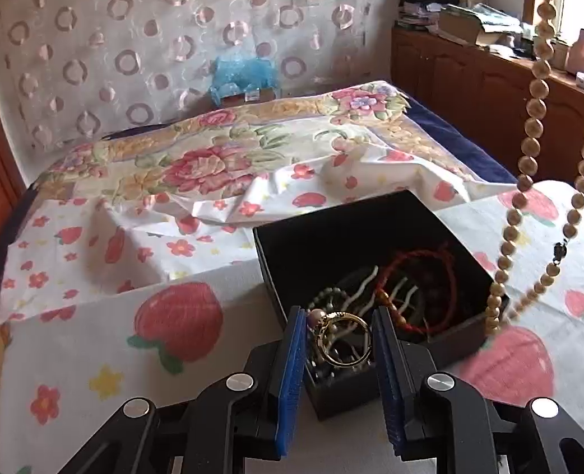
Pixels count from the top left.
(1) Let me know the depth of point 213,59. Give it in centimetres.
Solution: about 176.3 cm
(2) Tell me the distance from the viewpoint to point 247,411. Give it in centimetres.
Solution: about 7.3 cm
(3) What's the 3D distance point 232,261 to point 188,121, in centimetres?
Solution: about 86.0 cm
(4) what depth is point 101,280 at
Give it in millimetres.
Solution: about 595 mm
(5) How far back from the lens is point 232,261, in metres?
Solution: about 0.624 m
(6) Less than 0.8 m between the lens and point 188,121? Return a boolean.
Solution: false
